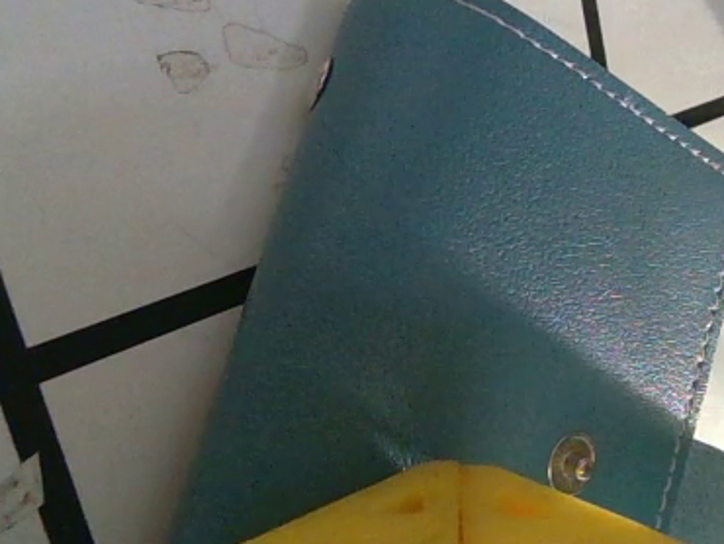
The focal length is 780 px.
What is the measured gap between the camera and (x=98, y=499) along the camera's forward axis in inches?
3.52

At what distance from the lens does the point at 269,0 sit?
0.311ft

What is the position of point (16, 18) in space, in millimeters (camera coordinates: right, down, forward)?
(-35, -26, 80)

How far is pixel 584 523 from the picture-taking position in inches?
2.96

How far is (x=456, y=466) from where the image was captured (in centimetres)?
9.1

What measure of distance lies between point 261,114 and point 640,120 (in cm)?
5.3

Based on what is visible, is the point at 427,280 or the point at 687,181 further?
the point at 687,181

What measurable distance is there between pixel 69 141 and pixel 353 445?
4.5cm

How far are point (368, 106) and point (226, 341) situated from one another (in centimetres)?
3.3

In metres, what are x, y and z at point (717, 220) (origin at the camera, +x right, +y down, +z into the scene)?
(0.055, -0.008, 0.116)

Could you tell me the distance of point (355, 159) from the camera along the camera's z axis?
8.6 cm

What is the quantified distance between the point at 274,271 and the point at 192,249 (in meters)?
0.012

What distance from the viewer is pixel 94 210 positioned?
0.086m

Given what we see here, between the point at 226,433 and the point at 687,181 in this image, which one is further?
the point at 687,181

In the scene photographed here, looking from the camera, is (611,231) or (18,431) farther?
(611,231)

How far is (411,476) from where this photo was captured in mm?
88

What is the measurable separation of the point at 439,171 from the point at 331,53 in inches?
0.79

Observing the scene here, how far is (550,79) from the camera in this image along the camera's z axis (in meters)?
0.096

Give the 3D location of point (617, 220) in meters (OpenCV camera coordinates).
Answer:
(0.036, -0.007, 0.105)

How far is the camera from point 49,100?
83mm
